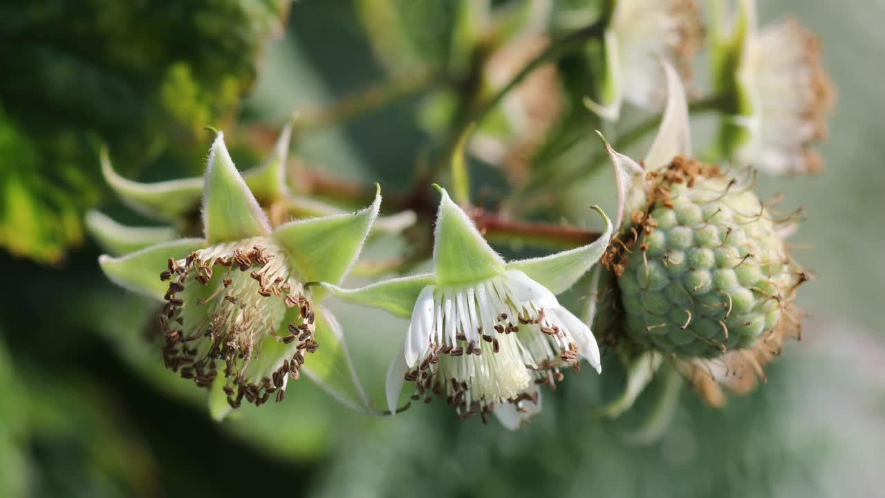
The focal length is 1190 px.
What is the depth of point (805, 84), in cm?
9.1
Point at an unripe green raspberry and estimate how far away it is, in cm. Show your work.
Position in the image: (704, 264)
Opposite edges: (695, 161), (711, 356)
Size in pixels = √((711 - 695)² + (356 - 161)²) = 196 px
Real size ≈ 1.2 cm
Depth = focal length × real size / size in pixels = 1190 × 1.2 / 196 = 7.3 cm
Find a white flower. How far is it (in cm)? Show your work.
Position in the image: (486, 321)
Opposite edges: (326, 287), (581, 321)
Size in pixels = √((581 - 326)² + (321 - 287)²) = 257 px
Real size ≈ 1.5 cm
Depth = focal length × real size / size in pixels = 1190 × 1.5 / 257 = 6.9 cm
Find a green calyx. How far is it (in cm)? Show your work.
Position in the image: (244, 292)
Opposite edges: (93, 214), (372, 406)
Size in pixels = √((372 - 93)² + (406 - 214)²) = 339 px
Real size ≈ 2.1 cm
Depth = focal length × real size / size in pixels = 1190 × 2.1 / 339 = 7.4 cm
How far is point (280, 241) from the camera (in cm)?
7.4
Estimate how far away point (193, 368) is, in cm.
7.4
